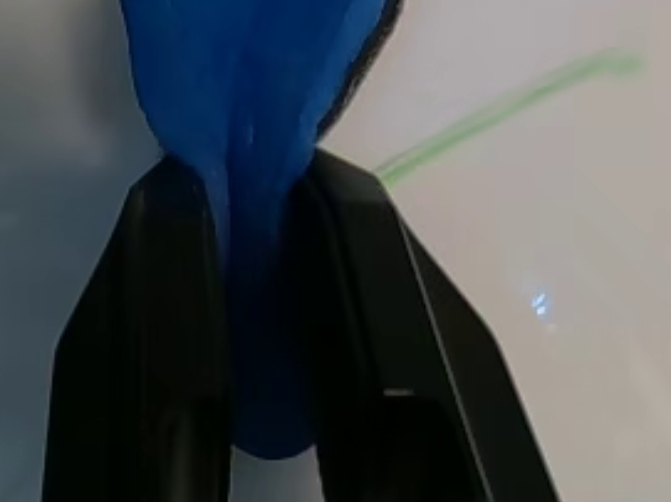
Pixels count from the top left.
From the lens, the surface at [533, 112] is about 17.0 cm away.
The eraser seen at [253, 28] is at a depth of 12.6 cm.
The range from the camera to the surface at [545, 127] is 17.0 cm.
The camera sees the surface at [516, 263] at a depth of 16.8 cm.
The z-distance from the camera to the surface at [60, 112] is 17.2 cm.
